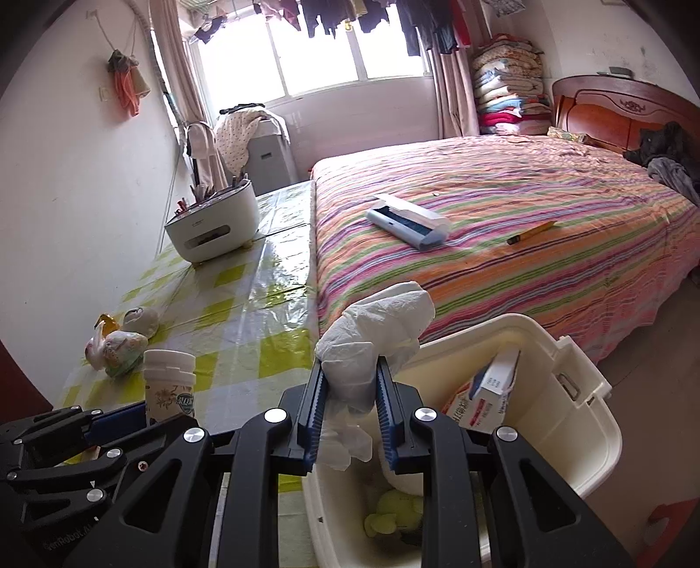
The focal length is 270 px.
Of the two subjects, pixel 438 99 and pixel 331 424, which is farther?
pixel 438 99

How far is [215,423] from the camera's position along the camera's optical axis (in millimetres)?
197

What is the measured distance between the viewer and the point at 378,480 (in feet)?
0.85

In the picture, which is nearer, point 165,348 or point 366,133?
point 165,348

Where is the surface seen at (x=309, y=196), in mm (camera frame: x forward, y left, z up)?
(734, 118, 289)

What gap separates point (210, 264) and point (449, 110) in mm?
2702

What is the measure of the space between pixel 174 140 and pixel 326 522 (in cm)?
187.4

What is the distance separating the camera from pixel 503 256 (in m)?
0.30

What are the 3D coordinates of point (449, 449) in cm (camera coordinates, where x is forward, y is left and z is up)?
(6.2, -2.7, -4.2)

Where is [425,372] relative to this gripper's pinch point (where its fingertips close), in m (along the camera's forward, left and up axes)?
(0.082, -0.062, -0.026)

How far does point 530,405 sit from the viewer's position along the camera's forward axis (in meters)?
0.20

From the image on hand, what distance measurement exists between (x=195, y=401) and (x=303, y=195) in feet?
2.25

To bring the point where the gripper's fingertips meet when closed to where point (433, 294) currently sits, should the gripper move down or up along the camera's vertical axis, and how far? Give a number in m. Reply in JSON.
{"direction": "up", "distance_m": 0.039}

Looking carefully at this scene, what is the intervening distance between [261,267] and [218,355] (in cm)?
19.4

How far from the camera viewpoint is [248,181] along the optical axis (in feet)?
1.69

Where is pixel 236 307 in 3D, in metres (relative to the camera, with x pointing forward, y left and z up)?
(0.344, 0.155, -0.014)

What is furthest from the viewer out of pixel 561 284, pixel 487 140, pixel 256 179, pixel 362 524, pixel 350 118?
pixel 350 118

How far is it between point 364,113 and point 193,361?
9.170 feet

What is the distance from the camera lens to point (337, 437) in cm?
11.6

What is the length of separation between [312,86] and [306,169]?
89.9cm

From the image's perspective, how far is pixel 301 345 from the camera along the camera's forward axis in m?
0.26

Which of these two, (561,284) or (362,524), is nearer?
(362,524)

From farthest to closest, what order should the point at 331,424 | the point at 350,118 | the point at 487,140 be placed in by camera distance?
the point at 350,118, the point at 487,140, the point at 331,424

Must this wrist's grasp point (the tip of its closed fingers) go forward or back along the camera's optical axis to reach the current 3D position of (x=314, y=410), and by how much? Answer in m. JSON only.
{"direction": "back", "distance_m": 0.046}

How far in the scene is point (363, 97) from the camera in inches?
83.16

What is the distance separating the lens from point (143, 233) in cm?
91.1

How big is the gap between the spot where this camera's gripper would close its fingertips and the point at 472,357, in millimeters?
135
